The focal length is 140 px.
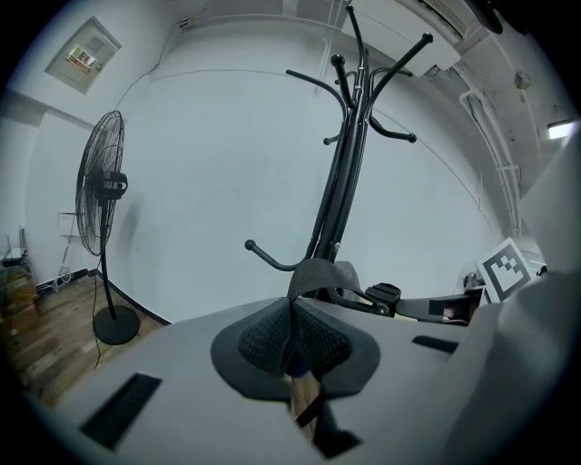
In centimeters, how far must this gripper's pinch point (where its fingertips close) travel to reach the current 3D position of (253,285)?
79.7

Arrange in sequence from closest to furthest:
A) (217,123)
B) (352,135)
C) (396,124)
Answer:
(352,135) → (217,123) → (396,124)

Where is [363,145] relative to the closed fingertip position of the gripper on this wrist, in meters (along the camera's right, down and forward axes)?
(0.132, -0.215, 0.108)

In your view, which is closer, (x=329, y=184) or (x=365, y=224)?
(x=329, y=184)

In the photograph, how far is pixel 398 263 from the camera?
2.930ft

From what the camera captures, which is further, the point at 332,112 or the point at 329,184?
the point at 332,112

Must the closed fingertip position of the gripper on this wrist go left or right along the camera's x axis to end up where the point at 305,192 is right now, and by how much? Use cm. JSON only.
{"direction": "right", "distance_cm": 8.5}

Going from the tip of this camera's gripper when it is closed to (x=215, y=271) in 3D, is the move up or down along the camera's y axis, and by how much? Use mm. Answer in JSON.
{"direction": "down", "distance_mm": 202}

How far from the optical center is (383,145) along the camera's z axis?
0.805 m

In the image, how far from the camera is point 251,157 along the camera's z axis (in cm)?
74.2

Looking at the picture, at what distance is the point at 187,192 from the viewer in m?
0.730

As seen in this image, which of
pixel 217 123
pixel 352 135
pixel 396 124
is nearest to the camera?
pixel 352 135

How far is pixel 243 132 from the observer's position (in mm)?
723

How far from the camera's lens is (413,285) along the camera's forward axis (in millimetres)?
934

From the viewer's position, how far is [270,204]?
0.775 metres

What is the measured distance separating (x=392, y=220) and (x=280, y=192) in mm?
811

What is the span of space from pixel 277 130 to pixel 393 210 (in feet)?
3.151

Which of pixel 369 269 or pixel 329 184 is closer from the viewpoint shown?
pixel 329 184

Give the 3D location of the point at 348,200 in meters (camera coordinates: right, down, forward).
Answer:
(0.102, -0.053, 0.225)

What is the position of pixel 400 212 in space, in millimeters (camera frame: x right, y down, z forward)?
(830, -133, 859)

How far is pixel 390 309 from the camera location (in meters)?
0.161

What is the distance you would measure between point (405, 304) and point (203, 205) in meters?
0.947

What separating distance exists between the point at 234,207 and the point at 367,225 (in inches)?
33.17

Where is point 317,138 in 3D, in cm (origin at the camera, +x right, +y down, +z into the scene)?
(17.4, -58.3, 76.3)

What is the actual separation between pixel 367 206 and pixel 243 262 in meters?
0.865

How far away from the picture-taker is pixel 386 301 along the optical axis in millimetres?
164

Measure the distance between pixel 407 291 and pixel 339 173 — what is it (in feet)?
4.375
